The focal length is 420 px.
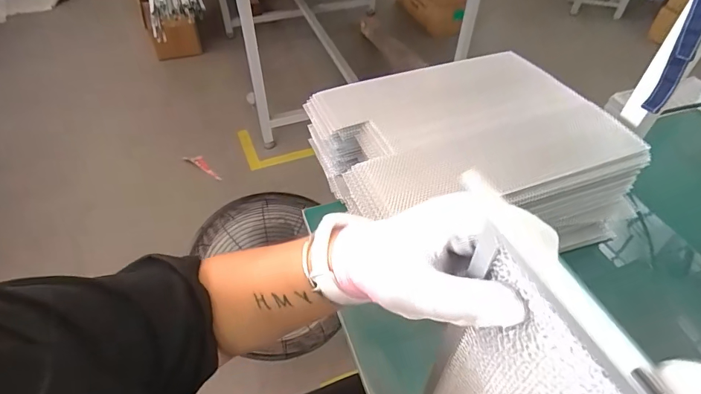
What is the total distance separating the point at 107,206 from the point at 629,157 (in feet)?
5.89

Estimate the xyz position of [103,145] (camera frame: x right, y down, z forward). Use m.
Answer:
(-0.988, -0.207, 1.664)

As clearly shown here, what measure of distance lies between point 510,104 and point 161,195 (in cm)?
156.9

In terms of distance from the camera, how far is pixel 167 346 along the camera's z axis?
1.021 feet

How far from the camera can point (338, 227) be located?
0.991ft

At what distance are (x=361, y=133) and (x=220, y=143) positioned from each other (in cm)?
133.7

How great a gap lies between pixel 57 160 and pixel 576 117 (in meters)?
1.81

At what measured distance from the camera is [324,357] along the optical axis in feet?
3.77

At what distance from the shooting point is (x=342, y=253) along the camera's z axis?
0.28 meters

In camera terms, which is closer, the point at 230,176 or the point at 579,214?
the point at 579,214

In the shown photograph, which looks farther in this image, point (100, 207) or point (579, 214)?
point (100, 207)

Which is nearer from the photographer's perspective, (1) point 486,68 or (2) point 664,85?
(2) point 664,85

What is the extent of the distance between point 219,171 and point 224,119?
8.74 inches

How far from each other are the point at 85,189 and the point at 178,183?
0.35m

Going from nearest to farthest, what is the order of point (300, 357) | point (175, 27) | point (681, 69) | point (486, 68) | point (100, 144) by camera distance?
point (681, 69), point (486, 68), point (300, 357), point (100, 144), point (175, 27)

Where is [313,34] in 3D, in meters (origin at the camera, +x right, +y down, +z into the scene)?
(-0.213, -0.941, 2.405)

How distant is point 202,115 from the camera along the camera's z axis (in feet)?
5.81

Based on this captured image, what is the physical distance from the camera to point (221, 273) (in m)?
0.36

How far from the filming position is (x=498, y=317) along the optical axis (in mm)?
198

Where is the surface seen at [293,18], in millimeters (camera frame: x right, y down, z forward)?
(-338, -1058, 2466)

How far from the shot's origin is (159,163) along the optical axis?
1.72 m

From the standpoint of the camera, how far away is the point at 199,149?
174.6 cm

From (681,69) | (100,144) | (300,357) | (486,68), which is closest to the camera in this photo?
(681,69)
